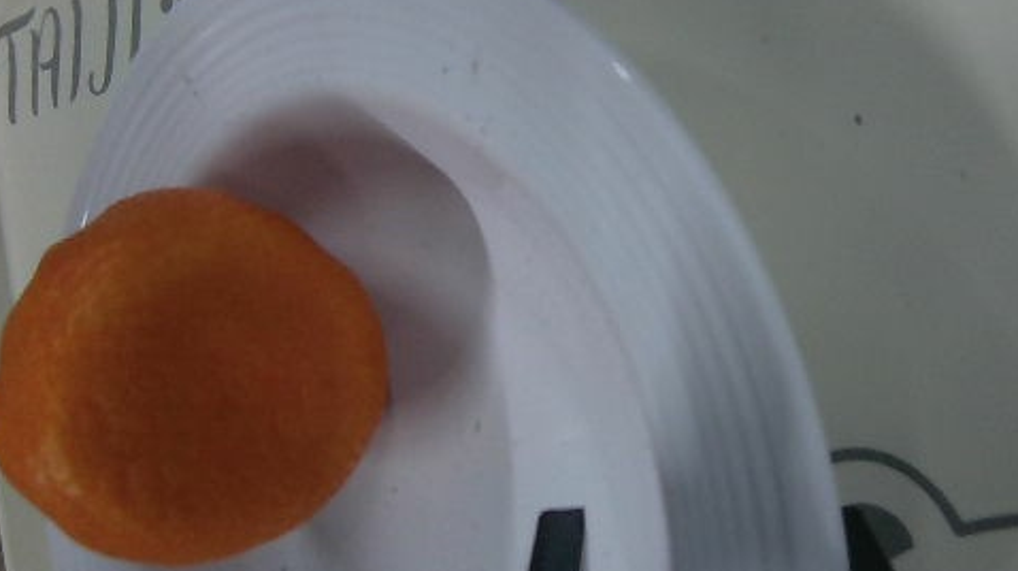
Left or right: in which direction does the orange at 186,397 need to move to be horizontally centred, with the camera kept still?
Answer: right
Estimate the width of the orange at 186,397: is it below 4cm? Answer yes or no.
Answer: no
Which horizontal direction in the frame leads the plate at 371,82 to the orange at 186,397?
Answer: left
